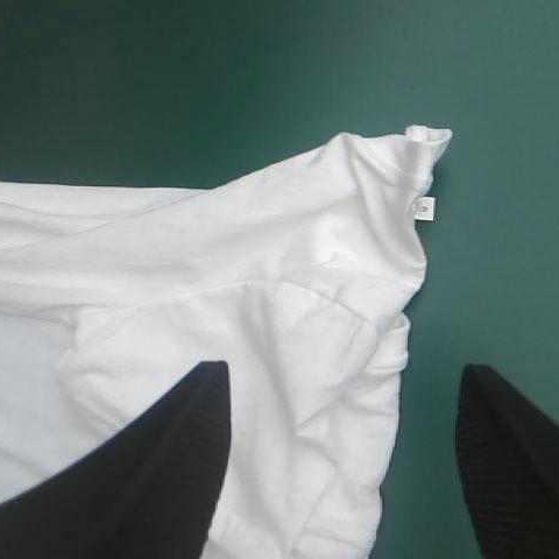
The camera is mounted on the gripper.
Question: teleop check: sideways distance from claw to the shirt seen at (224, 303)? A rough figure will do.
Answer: Looks like 3 inches left.

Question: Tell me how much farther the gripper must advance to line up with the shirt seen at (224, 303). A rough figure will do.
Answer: 9 inches in the pointing direction.

